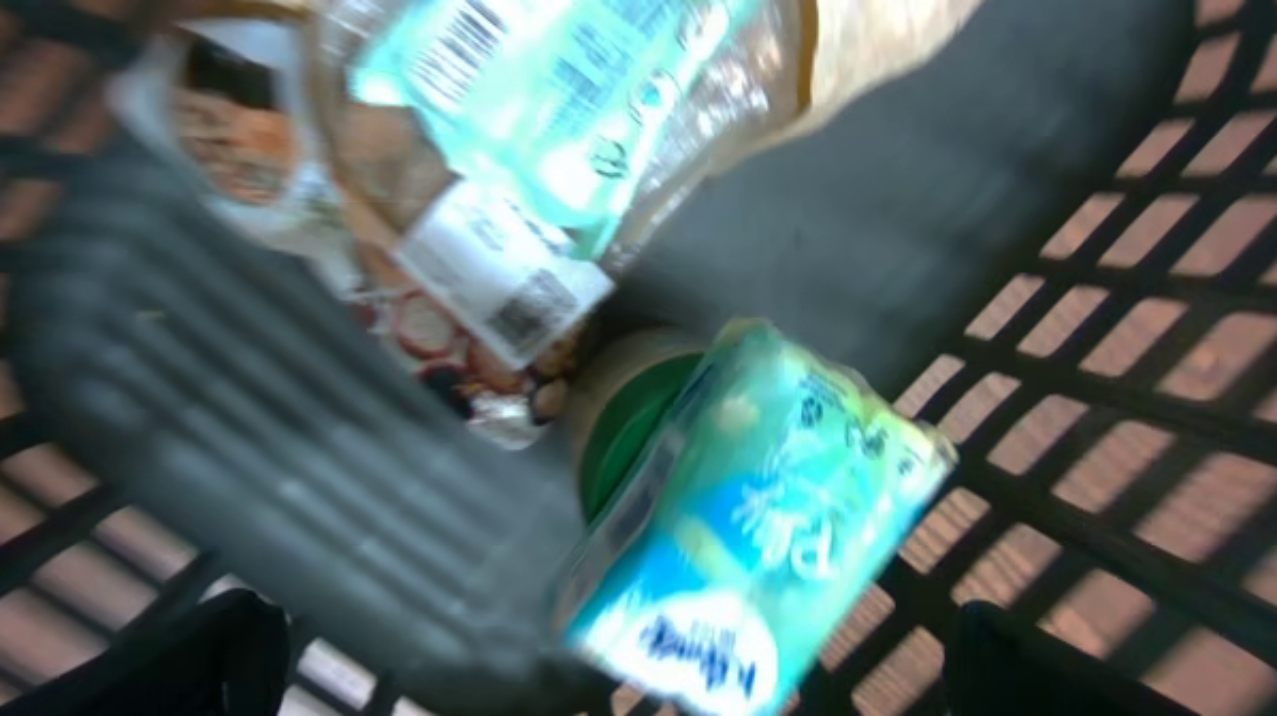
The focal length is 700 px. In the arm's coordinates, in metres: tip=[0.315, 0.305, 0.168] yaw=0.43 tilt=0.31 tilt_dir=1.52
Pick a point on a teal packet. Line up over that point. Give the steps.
Teal packet: at (772, 493)
Where the gripper would land: (547, 418)
Error right in the picture ~ 0.037 m
Error up in the picture ~ 0.007 m (measured in the arm's xy plane; from this camera angle, the point appears below the landing spot)
Picture right, in the arm's axes = (cos(yaw), sin(yaw)) = (cos(0.43), sin(0.43)) = (0.909, 0.417)
Picture up, in the arm's axes = (-sin(yaw), cos(yaw)) = (-0.417, 0.909)
Move = error right * picture right + error up * picture up = 0.037 * (0.909, 0.417) + 0.007 * (-0.417, 0.909) = (0.031, 0.022) m
New position = tip + move = (0.315, 0.305) + (0.031, 0.022) = (0.346, 0.327) m
Distance to move = sqrt(0.031**2 + 0.022**2) = 0.038 m
Lined up before the move (within 0.02 m)? 0.038 >= 0.02, so no
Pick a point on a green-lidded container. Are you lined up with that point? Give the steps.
Green-lidded container: at (636, 376)
Where the gripper would land: (547, 418)
Error right in the picture ~ 0.019 m
Error up in the picture ~ 0.021 m
Picture right, in the arm's axes = (cos(yaw), sin(yaw)) = (cos(0.43), sin(0.43)) = (0.909, 0.417)
Picture up, in the arm's axes = (-sin(yaw), cos(yaw)) = (-0.417, 0.909)
Move = error right * picture right + error up * picture up = 0.019 * (0.909, 0.417) + 0.021 * (-0.417, 0.909) = (0.009, 0.027) m
New position = tip + move = (0.315, 0.305) + (0.009, 0.027) = (0.324, 0.332) m
Distance to move = sqrt(0.009**2 + 0.027**2) = 0.028 m
Lined up (within 0.02 m)? 0.028 >= 0.02, so no
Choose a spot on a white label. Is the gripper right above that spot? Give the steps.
White label: at (485, 254)
Where the gripper would land: (547, 418)
Error right in the picture ~ -0.019 m
Error up in the picture ~ 0.050 m
Picture right, in the arm's axes = (cos(yaw), sin(yaw)) = (cos(0.43), sin(0.43)) = (0.909, 0.417)
Picture up, in the arm's axes = (-sin(yaw), cos(yaw)) = (-0.417, 0.909)
Move = error right * picture right + error up * picture up = -0.019 * (0.909, 0.417) + 0.050 * (-0.417, 0.909) = (-0.038, 0.038) m
New position = tip + move = (0.315, 0.305) + (-0.038, 0.038) = (0.277, 0.343) m
Distance to move = sqrt((-0.038)**2 + 0.038**2) = 0.054 m
Lined up (within 0.02 m)? 0.054 >= 0.02, so no
